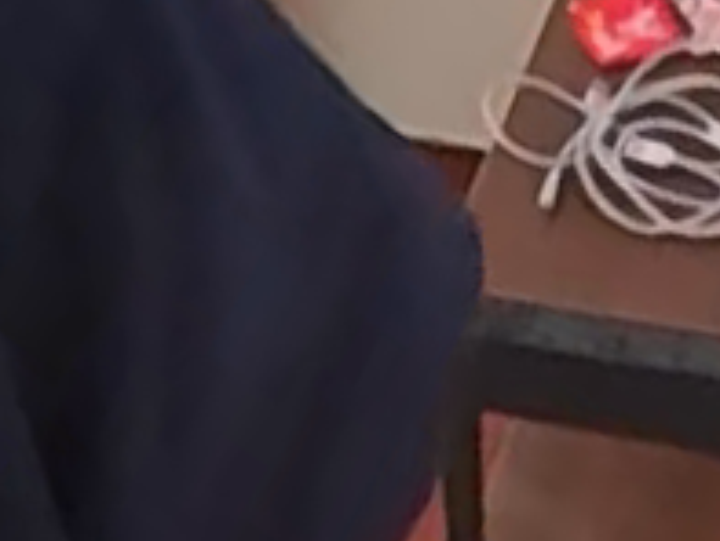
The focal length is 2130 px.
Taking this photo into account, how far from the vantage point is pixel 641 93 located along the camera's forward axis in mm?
1279

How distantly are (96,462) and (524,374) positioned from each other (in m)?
0.47

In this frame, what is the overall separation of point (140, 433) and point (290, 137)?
80 mm

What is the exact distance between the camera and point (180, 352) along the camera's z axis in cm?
34.5

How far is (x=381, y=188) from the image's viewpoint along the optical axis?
1.369 feet

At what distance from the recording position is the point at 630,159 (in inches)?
48.68

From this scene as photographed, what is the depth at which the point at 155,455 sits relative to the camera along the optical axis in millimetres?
338

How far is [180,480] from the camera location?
0.35 metres

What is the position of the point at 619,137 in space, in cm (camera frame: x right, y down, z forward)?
(15.3, -7.9, 125.8)

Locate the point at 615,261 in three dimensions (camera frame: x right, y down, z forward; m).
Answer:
(0.143, -0.005, 1.194)

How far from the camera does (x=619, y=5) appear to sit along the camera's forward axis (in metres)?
1.35

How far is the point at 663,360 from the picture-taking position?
0.77 meters

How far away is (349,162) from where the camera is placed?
1.341ft

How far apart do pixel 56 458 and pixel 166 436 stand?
0.101 feet

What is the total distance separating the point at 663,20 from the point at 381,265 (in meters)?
0.95

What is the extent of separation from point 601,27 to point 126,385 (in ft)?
3.46

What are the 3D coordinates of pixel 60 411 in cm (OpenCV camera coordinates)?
(-4.3, 2.0, 31.4)
